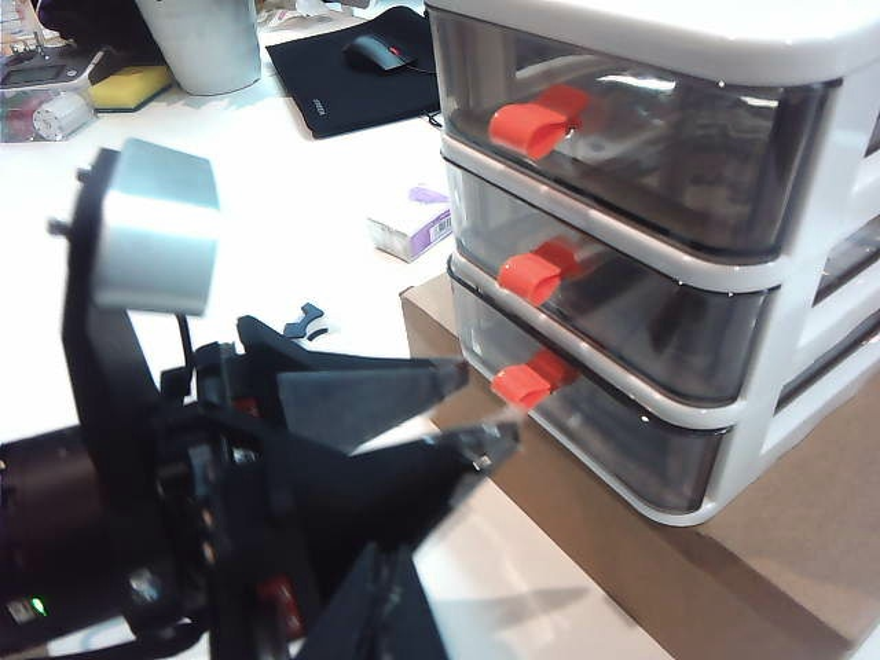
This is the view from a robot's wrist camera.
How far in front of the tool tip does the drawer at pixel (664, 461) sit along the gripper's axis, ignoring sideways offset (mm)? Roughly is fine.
89 mm.
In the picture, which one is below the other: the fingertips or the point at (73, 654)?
The point at (73, 654).
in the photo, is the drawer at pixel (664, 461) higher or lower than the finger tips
Higher.
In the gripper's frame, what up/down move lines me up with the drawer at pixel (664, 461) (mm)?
Down 60 mm.
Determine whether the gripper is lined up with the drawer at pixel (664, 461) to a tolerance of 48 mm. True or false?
False.
